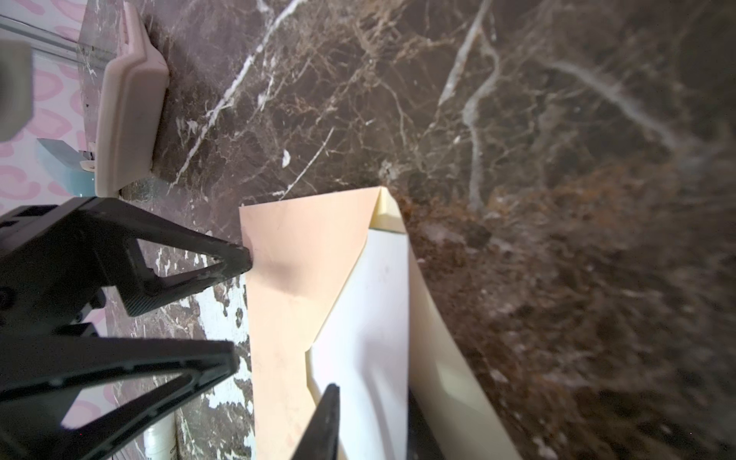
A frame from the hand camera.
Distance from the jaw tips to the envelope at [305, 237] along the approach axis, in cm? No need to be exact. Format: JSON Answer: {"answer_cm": 5}
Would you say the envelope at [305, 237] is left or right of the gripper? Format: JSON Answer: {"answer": "left"}
